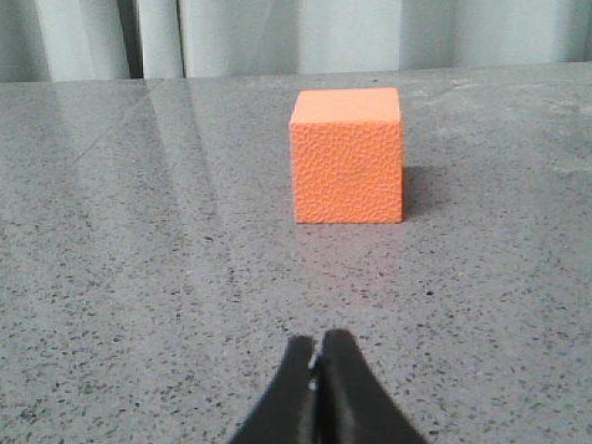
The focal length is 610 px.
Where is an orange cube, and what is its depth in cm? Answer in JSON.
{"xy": [347, 154], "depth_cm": 32.4}
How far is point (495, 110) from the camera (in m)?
0.51
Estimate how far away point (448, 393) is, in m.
0.22
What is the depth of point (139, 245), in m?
0.33
